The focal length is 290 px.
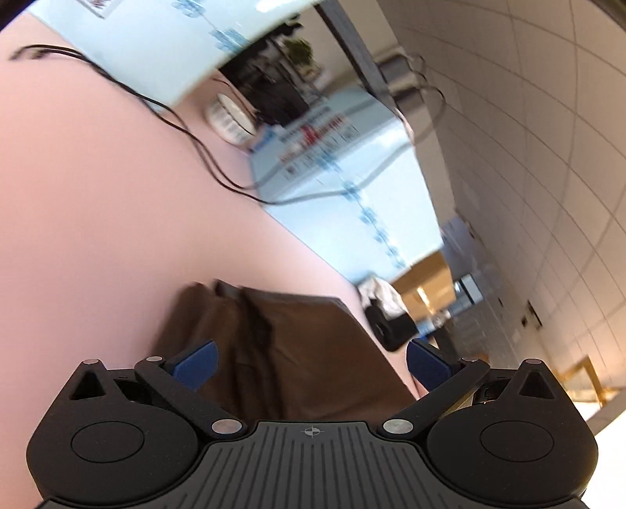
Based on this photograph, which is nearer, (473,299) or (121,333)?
(121,333)

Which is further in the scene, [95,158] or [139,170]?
[139,170]

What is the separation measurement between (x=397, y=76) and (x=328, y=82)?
12.105ft

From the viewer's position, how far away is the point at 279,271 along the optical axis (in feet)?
1.368

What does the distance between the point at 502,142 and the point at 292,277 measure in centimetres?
339.7

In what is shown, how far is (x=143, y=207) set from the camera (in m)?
0.222

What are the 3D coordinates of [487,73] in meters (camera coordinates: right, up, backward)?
(1.691, 1.923, -1.985)

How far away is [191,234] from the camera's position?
0.273 m

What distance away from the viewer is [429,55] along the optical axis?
2685 mm

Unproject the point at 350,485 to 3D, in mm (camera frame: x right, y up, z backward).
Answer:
(6, -38, -41)

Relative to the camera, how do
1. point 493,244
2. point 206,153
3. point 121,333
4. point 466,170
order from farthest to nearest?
1. point 493,244
2. point 466,170
3. point 206,153
4. point 121,333

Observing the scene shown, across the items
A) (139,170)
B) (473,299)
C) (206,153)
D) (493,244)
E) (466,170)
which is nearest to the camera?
(139,170)

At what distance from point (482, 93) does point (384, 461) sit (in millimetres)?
3488

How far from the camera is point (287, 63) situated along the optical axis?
2986 millimetres

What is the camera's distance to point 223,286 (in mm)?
257

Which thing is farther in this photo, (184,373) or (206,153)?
(206,153)

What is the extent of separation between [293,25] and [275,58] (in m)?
0.544

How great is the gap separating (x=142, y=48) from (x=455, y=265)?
6155 mm

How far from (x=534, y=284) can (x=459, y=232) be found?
6.880 ft

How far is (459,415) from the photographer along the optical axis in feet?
0.193

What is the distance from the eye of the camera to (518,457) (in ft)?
0.131

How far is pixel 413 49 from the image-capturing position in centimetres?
287.3

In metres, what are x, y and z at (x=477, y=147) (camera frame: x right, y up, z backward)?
(2.217, 1.670, -3.258)
